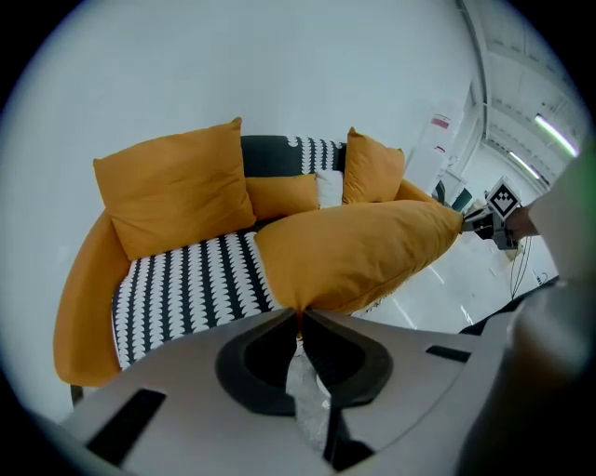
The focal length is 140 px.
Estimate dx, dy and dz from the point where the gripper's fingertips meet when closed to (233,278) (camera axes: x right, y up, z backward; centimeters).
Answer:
(-17.9, -5.5, -24.7)

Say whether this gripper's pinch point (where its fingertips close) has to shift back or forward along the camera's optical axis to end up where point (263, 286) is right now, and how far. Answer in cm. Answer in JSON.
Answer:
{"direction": "forward", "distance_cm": 24.5}

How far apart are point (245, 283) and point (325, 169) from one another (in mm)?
628

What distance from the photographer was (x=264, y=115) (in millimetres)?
454

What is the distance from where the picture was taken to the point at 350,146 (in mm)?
568

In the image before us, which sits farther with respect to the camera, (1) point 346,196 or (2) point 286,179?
(1) point 346,196

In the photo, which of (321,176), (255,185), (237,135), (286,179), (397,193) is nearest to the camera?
(237,135)

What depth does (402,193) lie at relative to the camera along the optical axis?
81.5 centimetres

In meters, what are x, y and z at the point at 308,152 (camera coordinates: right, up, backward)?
(0.057, 0.398, -0.587)

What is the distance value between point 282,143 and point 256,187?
0.231 metres

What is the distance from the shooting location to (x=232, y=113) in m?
0.401

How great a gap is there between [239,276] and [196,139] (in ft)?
1.331

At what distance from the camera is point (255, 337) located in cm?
6.6

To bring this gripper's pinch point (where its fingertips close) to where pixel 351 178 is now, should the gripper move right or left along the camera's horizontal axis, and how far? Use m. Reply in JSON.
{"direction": "right", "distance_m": 0.261}

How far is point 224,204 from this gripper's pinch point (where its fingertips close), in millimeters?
401

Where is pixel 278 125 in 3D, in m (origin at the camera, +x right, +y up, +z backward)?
(-0.075, 0.489, -0.508)

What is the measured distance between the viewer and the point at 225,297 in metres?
0.318

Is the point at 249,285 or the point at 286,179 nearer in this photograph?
the point at 249,285

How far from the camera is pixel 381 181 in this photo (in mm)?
668

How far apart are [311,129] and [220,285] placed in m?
0.746

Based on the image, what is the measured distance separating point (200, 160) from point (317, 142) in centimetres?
51.8

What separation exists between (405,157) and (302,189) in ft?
3.863

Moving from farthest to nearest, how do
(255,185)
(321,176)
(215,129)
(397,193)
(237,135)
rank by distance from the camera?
(397,193), (321,176), (255,185), (237,135), (215,129)

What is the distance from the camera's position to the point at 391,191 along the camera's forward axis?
0.770 m

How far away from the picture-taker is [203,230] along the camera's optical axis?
1.318ft

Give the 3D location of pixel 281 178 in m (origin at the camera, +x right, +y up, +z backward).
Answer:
(-0.061, 0.251, -0.558)

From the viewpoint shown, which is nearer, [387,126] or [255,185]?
[255,185]
